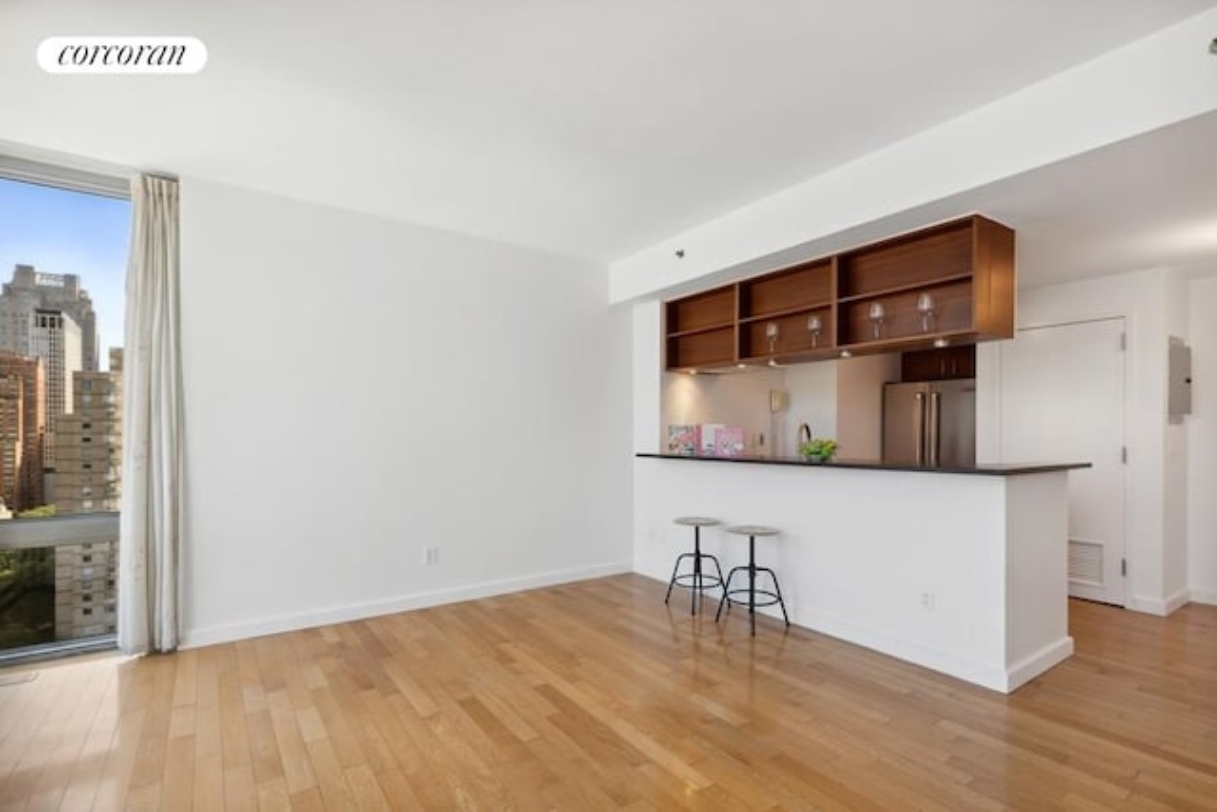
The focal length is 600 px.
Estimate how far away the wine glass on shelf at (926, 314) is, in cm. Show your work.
Edge pixels: (925, 292), (925, 332)
Actual size: about 23.6 cm
Apparent size = 332 - 292 = 40 px
Distance = focal length * actual size / apparent size = 600 * 23.6 / 40 = 354.0 cm
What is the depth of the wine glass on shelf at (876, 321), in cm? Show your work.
Edge pixels: (876, 302), (876, 340)
Actual size: about 24.0 cm
Apparent size = 340 - 302 = 38 px
Distance = focal length * actual size / apparent size = 600 * 24.0 / 38 = 378.9 cm
